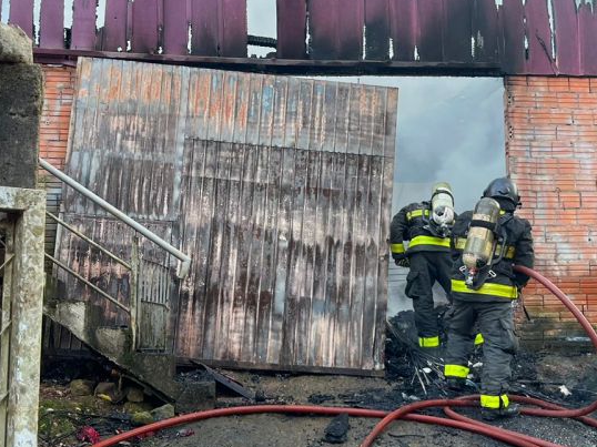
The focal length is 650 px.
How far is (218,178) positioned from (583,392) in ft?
14.2

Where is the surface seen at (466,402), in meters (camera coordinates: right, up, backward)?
(1.47, -1.56, -5.69)

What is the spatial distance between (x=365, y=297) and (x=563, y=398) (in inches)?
85.4

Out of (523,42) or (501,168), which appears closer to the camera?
(523,42)

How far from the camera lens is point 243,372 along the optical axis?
685 centimetres

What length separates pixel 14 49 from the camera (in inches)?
89.4

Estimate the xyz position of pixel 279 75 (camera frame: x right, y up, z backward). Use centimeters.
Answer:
(-22, 169, -747)

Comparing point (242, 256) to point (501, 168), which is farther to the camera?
point (501, 168)

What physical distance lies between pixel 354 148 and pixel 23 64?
203 inches

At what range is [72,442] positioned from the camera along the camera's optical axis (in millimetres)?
5192

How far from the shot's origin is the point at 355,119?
23.8ft

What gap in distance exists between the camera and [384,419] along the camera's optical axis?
16.9 feet

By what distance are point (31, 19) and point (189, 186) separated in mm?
2781

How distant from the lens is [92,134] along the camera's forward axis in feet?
23.2

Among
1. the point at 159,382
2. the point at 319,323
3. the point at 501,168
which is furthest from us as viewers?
the point at 501,168

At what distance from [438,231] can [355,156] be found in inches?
48.2

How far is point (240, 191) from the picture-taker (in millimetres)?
7064

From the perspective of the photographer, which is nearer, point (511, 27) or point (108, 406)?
point (108, 406)

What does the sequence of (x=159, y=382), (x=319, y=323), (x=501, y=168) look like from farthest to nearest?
(x=501, y=168) → (x=319, y=323) → (x=159, y=382)

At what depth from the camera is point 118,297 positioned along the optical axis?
264 inches

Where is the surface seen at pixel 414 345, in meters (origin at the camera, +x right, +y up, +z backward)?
(1.35, -1.41, -7.56)

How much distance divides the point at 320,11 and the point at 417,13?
46.8 inches

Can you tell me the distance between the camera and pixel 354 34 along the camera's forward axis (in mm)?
7853
